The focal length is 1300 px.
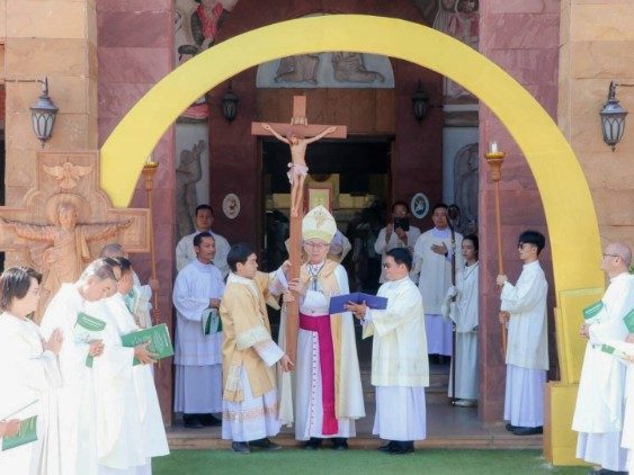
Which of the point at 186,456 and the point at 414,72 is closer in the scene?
the point at 186,456

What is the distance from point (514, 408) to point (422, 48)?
11.1ft

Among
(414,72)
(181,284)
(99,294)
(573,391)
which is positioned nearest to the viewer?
(99,294)

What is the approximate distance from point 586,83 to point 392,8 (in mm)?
5939

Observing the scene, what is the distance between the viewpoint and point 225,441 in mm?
11273

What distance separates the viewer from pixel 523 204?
39.0ft

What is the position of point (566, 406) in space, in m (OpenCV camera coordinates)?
(1.97, 1.33, 10.19)

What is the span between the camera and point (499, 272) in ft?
37.8

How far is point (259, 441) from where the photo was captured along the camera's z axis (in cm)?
1109

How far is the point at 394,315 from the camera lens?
10831 mm

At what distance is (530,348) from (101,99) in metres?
4.49

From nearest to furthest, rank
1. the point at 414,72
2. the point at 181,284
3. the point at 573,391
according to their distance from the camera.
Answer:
the point at 573,391, the point at 181,284, the point at 414,72

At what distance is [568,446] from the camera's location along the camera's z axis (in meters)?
10.2

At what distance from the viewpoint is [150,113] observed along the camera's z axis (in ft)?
33.2

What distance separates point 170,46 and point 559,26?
3581 mm

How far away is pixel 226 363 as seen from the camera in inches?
429

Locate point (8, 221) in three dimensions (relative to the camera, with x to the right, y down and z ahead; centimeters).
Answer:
(-234, -12, 993)

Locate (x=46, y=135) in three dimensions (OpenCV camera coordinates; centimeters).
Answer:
(-231, -87, 1118)

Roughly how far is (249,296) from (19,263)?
1.93m

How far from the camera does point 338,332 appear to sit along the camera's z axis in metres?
11.2

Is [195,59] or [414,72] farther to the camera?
[414,72]

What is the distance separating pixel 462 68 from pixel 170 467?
397cm
